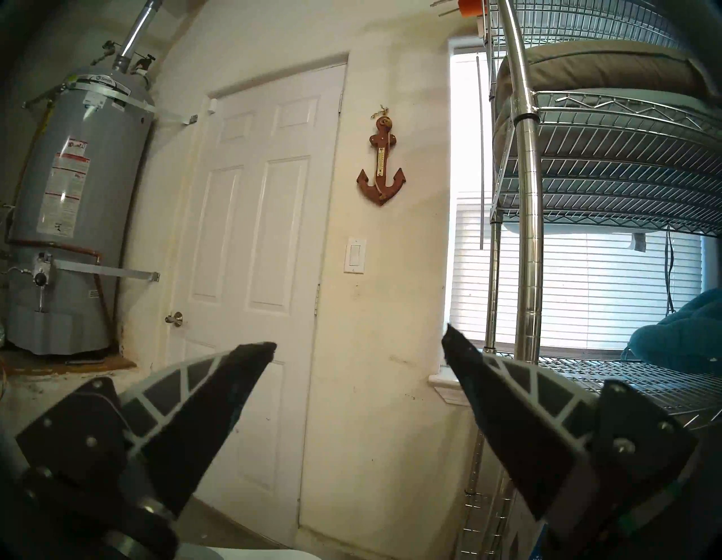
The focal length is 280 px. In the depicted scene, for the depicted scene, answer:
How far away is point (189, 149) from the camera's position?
1.334m

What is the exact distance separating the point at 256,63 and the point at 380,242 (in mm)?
1191

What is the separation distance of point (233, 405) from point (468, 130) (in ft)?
3.334

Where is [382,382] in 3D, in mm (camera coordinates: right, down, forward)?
(77, 326, 809)

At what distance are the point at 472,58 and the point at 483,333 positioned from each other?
97.0 centimetres

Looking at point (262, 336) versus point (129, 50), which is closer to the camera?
point (262, 336)

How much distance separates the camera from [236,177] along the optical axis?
1.206 meters

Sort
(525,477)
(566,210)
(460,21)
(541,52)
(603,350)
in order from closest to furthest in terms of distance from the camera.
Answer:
(525,477), (541,52), (566,210), (603,350), (460,21)

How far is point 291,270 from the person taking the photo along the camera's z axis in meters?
1.020

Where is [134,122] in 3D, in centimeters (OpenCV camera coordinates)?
(-120.3, -81.6, 124.3)

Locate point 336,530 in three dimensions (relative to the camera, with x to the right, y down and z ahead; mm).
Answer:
(-70, 869, 793)

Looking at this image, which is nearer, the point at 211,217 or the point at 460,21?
the point at 460,21

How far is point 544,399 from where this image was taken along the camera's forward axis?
6.5 cm

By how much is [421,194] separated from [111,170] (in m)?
1.502

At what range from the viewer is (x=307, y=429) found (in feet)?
2.918

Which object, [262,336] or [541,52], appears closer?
[541,52]

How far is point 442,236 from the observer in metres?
0.807

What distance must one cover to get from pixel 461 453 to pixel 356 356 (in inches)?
15.93

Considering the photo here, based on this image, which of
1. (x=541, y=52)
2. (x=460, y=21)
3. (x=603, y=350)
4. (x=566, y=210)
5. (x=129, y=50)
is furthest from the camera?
(x=129, y=50)

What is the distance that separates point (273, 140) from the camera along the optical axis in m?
1.150

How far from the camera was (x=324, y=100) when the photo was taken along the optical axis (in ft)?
3.518

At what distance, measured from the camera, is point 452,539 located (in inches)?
25.87

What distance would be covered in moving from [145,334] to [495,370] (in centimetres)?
165.6
